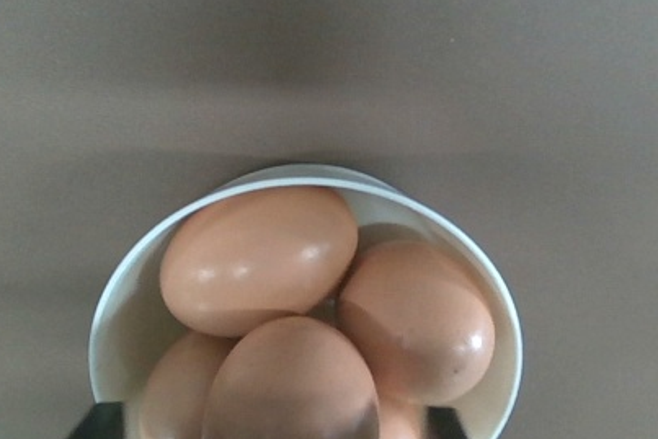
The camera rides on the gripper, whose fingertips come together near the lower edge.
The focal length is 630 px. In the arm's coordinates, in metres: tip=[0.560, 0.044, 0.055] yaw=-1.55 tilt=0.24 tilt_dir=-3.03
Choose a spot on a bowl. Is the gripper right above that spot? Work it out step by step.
Bowl: at (124, 312)
Where the gripper would land: (280, 431)
Error right in the picture ≈ -0.044 m
Error up in the picture ≈ 0.023 m
Picture right, in the arm's axes = (cos(yaw), sin(yaw)) = (cos(-1.55), sin(-1.55)) = (0.021, -1.000)
Picture up, in the arm's axes = (-sin(yaw), cos(yaw)) = (1.000, 0.021)
Move = error right × picture right + error up × picture up = -0.044 × (0.021, -1.000) + 0.023 × (1.000, 0.021) = (0.022, 0.044) m
Target = tip + move = (0.560, 0.044) + (0.022, 0.044) = (0.582, 0.088) m
Distance to move = √(0.022² + 0.044²) = 0.049 m
Lined up (within 0.02 m)? 0.049 ≥ 0.02, so no
